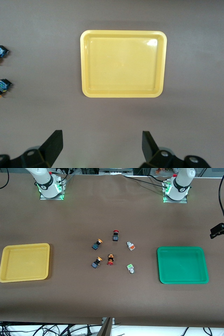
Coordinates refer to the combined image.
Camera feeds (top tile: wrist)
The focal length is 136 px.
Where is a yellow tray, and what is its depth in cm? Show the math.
Position in the image: (123, 32)
Opposite edges: (81, 64), (165, 64)
Size in the image = 165 - 81 = 84 px
Real size ≈ 33.3 cm
Depth = focal length · real size / size in the image = 136 · 33.3 / 84 = 53.9 cm
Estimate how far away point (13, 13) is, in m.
0.511
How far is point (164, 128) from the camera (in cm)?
61.9
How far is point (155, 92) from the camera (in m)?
0.568
